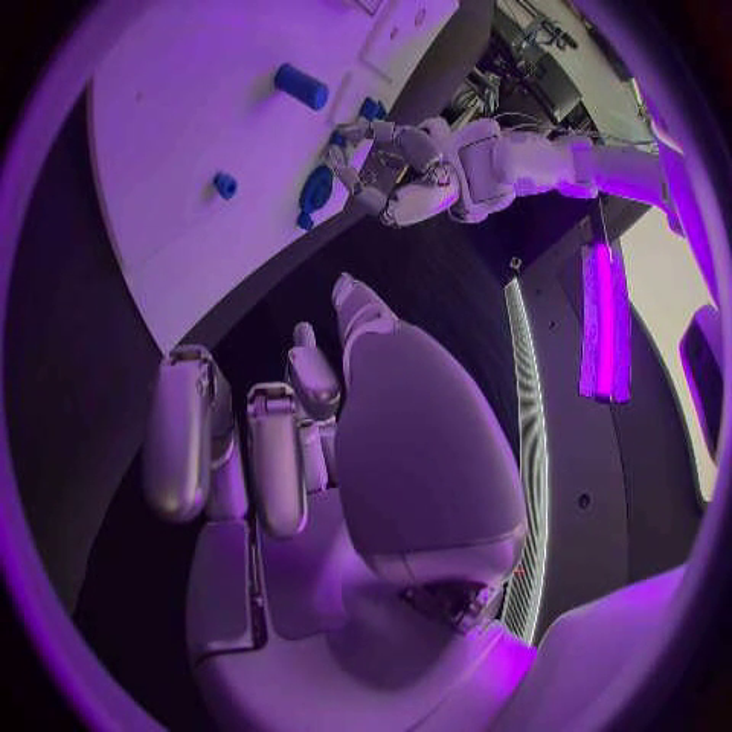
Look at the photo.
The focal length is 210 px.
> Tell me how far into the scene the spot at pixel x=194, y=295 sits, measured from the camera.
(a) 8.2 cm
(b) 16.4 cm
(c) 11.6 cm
b
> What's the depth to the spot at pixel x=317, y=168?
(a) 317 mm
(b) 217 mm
b
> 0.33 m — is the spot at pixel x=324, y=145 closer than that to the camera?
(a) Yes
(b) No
a
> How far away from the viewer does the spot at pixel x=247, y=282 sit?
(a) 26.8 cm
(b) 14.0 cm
a
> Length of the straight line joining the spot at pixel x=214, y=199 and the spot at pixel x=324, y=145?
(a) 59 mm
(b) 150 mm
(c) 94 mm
b
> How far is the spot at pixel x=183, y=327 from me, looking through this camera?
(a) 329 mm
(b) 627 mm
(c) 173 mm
c
